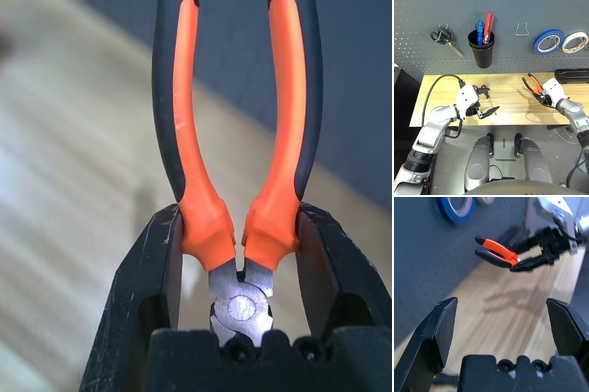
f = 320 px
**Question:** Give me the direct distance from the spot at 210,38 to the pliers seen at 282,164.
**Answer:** 18.2 centimetres

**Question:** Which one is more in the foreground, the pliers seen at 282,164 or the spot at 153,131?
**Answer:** The pliers seen at 282,164

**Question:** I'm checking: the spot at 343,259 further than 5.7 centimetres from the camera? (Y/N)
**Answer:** Y

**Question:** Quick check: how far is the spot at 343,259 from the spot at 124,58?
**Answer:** 27.5 centimetres

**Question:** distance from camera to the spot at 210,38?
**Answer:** 24.8 centimetres

